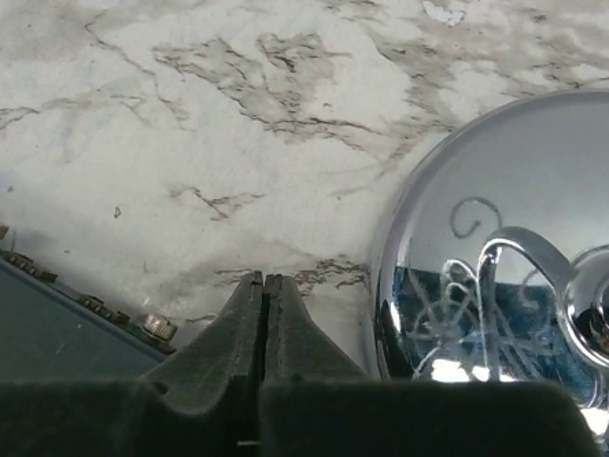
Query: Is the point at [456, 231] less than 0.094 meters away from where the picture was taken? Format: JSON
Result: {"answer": false}
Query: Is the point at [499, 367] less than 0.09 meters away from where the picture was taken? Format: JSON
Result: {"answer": false}
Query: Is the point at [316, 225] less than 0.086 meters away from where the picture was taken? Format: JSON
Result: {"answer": false}
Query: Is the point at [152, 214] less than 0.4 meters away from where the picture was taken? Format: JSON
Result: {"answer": true}
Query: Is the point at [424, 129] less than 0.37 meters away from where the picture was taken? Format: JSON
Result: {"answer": true}
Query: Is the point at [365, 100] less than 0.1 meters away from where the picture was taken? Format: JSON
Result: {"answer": false}
